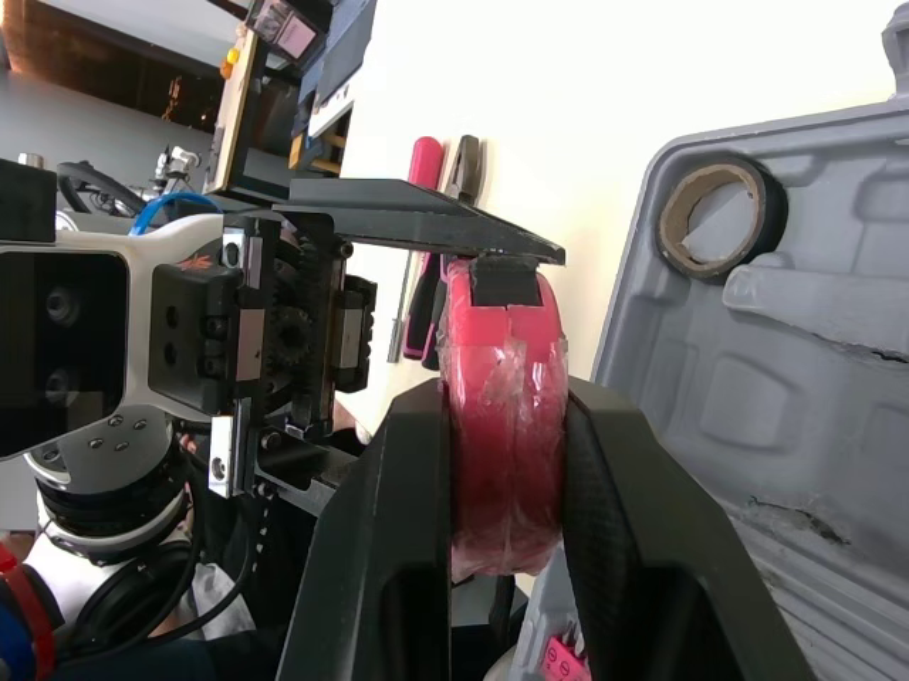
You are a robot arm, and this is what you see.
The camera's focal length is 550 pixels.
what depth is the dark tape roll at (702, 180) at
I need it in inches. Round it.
8 inches
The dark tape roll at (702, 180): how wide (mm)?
43 millimeters
